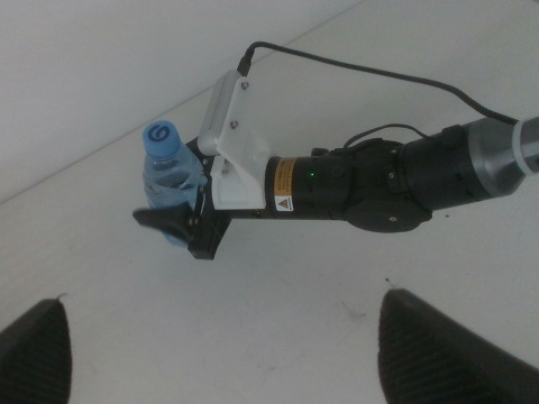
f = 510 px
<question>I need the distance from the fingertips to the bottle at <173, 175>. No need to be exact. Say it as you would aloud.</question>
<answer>three hundred thirty-four millimetres</answer>
